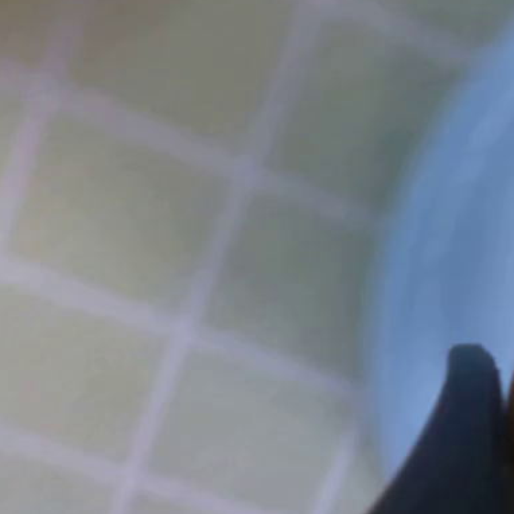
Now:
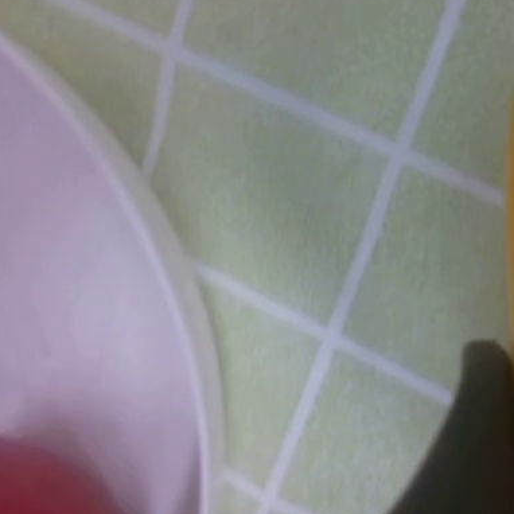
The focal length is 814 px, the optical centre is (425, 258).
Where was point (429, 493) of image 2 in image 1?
on the gripper
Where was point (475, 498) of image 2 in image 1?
on the gripper
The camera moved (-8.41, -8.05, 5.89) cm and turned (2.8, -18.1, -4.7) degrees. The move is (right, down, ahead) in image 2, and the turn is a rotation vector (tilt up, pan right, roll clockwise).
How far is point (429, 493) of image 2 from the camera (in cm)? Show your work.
Same point in image 1: it moves with the camera, so can't triangulate
Depth by eye ~ 8.3 cm
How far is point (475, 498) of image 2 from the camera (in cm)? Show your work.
Same point in image 1: it moves with the camera, so can't triangulate
Depth by eye ~ 8.2 cm
